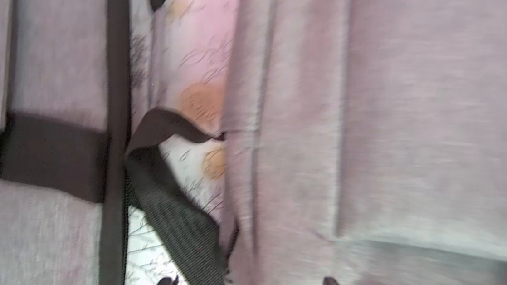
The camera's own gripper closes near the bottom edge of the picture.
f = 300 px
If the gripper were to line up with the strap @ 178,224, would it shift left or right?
Left.
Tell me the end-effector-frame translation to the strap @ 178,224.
Left: 4.4 cm / down: 4.6 cm / forward: 6.7 cm.
